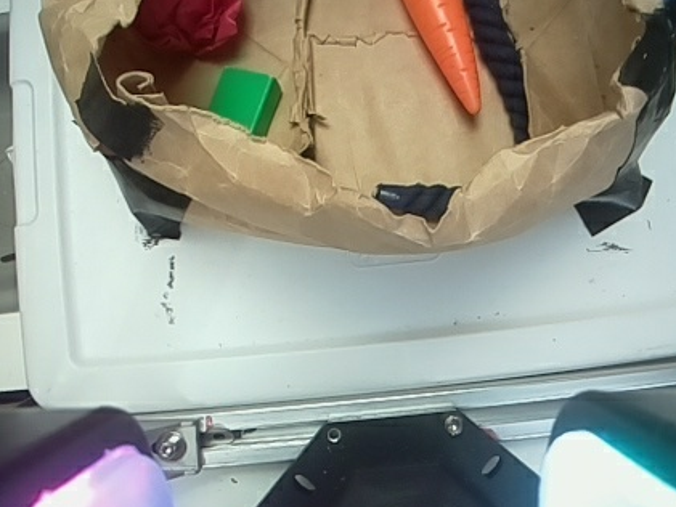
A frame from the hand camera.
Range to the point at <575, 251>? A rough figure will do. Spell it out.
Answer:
Two hundred seventy millimetres
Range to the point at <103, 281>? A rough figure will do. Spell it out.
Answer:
Two hundred seventy-seven millimetres
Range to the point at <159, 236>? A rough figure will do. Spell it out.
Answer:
Two hundred seventy-seven millimetres
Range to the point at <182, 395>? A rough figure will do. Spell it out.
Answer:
Two hundred seventy-one millimetres
